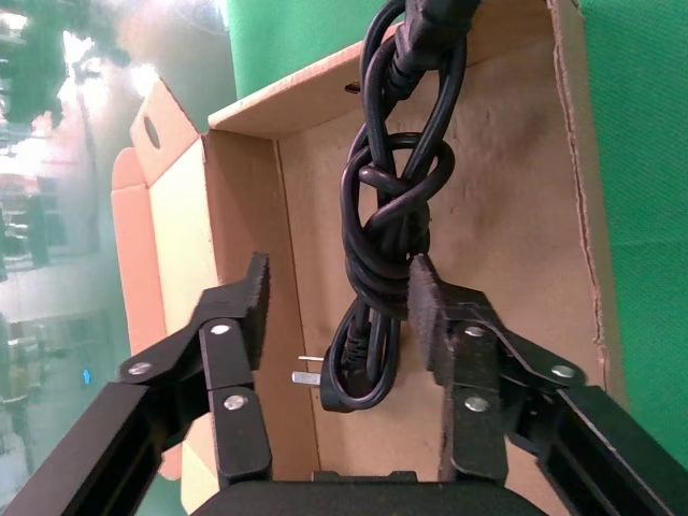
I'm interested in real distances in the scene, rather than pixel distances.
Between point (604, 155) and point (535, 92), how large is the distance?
0.037 metres

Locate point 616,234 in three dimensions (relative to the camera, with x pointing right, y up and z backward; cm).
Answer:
(10.3, 0.9, -18.3)

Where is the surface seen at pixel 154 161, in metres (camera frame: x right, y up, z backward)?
(-0.149, 0.075, -0.358)

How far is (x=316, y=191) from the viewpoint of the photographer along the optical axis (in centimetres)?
27.5

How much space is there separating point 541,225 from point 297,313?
6.01 inches

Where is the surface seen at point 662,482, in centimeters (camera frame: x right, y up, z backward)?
(5.4, -3.8, -8.3)

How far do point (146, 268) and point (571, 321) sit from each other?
334 mm

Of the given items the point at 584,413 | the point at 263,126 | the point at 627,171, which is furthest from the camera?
the point at 263,126

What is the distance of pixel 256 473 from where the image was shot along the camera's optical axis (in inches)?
3.13

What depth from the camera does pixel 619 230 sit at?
0.598 ft

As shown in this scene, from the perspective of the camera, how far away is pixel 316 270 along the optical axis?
28.0cm

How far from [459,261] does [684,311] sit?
0.279 ft

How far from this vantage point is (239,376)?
0.101 m

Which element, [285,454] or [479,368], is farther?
[285,454]

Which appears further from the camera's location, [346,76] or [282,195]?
[282,195]

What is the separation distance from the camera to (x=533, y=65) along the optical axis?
0.194 meters

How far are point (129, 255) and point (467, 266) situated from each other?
31.2 cm

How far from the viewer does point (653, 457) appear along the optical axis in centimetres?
8.8

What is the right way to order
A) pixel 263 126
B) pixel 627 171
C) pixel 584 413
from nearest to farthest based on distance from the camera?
pixel 584 413
pixel 627 171
pixel 263 126

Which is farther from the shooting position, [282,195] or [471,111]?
[282,195]

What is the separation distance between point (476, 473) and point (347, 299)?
0.187 metres

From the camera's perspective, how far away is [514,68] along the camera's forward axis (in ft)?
0.652

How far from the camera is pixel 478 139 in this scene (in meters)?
0.211
